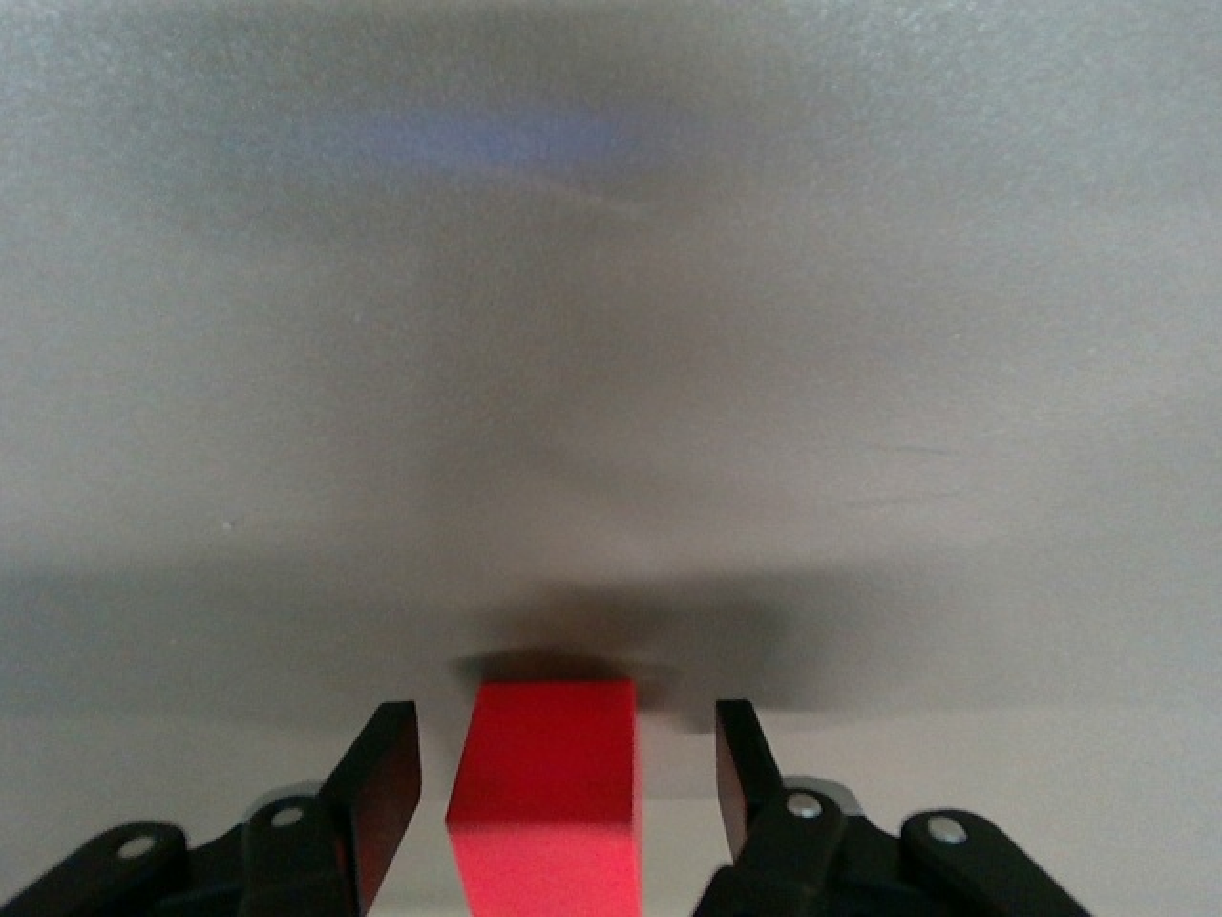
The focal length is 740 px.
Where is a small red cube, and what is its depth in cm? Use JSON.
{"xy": [543, 795], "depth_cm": 13.8}
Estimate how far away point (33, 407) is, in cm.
13.3
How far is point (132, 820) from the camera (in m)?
0.190
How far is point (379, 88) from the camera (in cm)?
10.6
